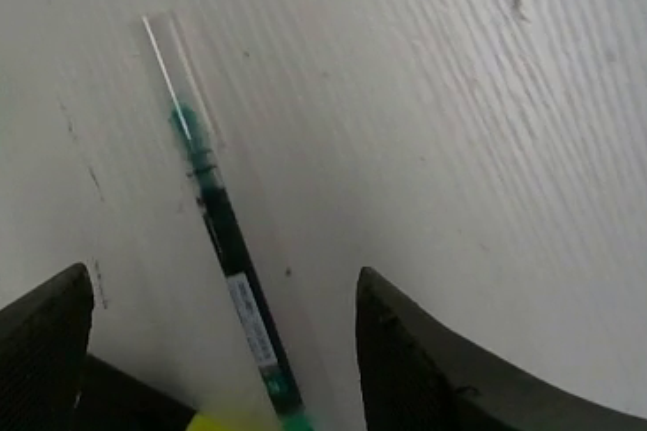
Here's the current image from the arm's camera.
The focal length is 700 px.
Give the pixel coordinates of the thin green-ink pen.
(228, 258)
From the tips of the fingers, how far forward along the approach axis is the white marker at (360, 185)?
I don't see any white marker in this image.
